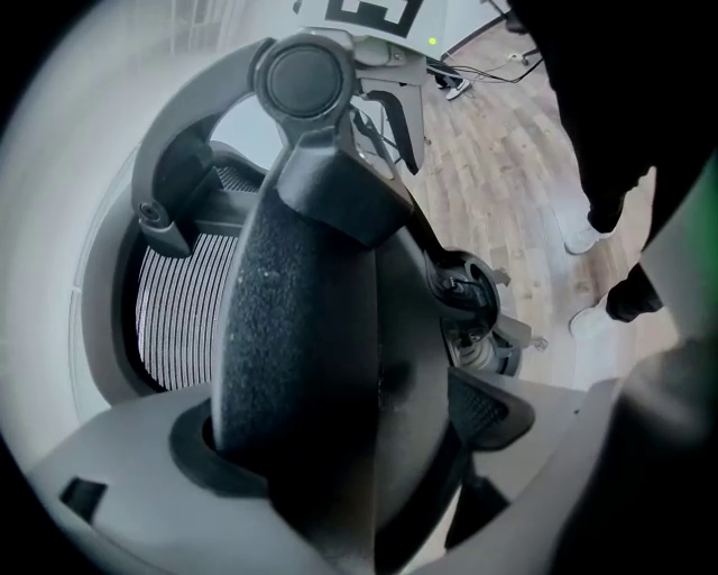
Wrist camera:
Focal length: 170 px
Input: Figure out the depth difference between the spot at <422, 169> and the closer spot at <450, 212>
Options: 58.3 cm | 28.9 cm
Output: 28.9 cm
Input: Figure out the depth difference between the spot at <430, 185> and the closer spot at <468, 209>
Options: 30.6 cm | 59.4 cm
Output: 30.6 cm
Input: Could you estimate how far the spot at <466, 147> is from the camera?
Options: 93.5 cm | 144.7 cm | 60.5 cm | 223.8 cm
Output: 93.5 cm
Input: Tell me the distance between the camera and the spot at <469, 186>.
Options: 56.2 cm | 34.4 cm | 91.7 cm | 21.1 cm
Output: 91.7 cm
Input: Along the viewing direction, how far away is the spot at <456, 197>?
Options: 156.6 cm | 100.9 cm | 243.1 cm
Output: 100.9 cm
